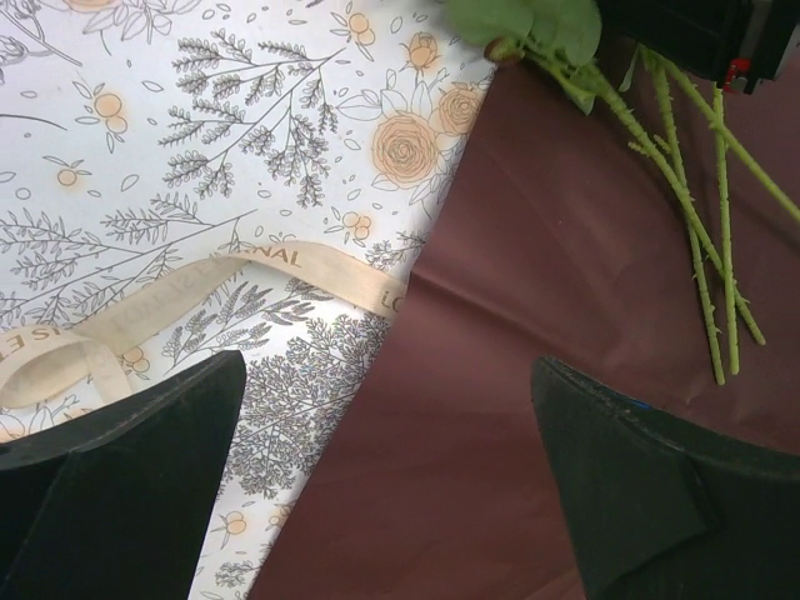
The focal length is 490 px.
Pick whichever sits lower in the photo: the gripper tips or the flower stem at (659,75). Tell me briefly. In the photo, the gripper tips appear lower than the flower stem at (659,75).
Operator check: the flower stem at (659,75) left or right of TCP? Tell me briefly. Hmm, right.
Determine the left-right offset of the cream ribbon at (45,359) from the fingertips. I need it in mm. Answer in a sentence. My estimate is 179 mm to the left.
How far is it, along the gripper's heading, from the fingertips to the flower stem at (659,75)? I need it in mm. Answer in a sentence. I'd say 212 mm.
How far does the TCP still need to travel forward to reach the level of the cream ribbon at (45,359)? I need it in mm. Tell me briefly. Close to 57 mm.
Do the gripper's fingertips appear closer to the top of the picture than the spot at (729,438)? Yes.
